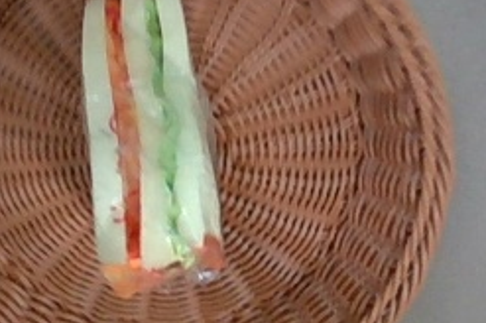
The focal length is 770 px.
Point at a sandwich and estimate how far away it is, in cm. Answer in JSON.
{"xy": [154, 184], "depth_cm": 32.0}
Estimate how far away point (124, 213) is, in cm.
31.7
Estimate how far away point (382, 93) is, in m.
0.380
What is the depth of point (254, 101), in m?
0.398
